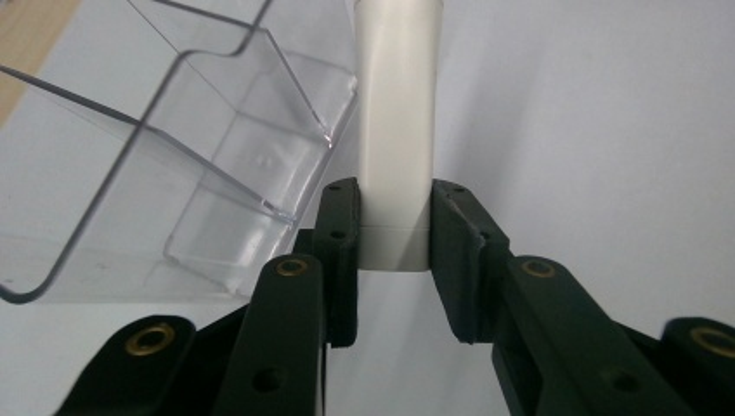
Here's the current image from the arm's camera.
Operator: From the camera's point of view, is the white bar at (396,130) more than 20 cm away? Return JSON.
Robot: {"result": false}
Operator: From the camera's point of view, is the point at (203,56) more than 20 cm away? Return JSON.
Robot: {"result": false}
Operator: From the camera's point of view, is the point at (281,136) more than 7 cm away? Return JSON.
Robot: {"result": true}
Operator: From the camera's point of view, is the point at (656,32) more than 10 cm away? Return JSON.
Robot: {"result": true}
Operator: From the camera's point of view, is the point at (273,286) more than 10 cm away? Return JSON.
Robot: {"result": false}
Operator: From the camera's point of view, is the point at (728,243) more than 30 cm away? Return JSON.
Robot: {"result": false}
